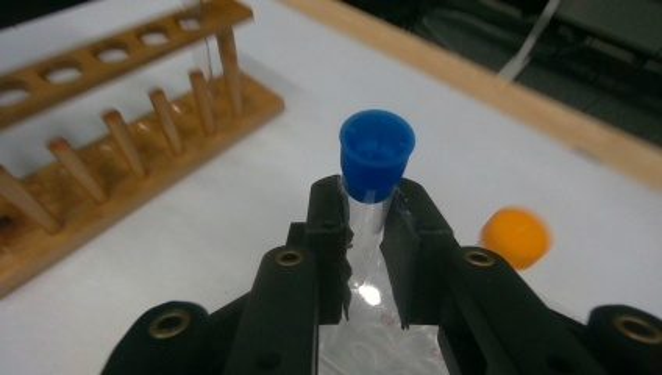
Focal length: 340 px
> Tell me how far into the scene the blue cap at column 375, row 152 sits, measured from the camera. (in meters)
0.064 meters
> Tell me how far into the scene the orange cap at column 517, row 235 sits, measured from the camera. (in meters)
0.118 meters
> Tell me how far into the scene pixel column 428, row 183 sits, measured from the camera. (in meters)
0.285 meters
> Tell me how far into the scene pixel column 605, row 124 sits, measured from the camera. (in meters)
1.369 meters
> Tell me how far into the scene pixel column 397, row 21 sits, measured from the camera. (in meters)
1.546 meters
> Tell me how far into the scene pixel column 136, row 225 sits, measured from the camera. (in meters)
0.237 meters
